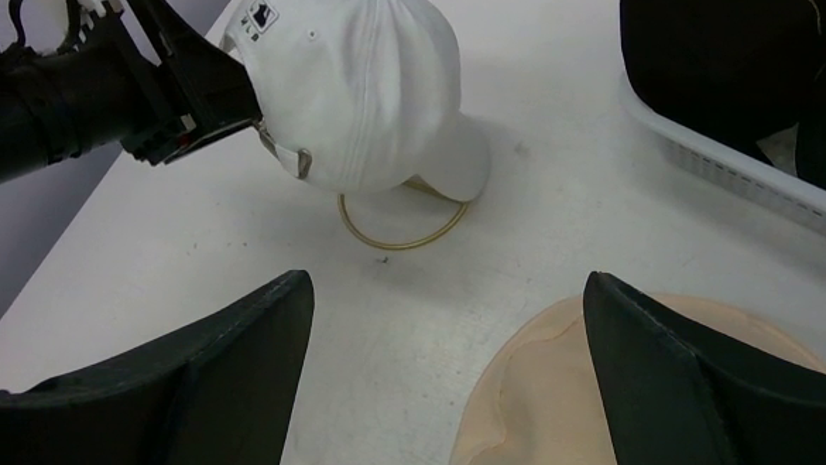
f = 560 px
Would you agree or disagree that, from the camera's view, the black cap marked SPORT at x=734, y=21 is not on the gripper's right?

disagree

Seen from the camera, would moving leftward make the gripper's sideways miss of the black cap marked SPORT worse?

yes

